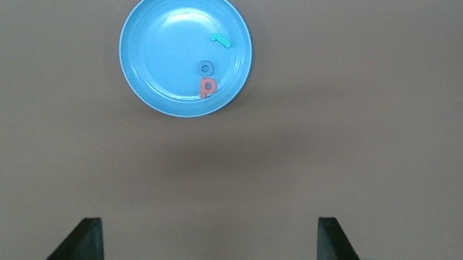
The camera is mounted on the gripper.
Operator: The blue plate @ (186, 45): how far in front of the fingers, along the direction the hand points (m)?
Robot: approximately 0.407 metres
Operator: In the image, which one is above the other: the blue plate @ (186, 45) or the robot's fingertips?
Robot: the blue plate @ (186, 45)
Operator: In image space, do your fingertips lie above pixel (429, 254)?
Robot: yes
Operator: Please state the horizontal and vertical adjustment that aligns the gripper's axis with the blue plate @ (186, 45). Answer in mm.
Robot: 64 millimetres to the left / 90 millimetres up
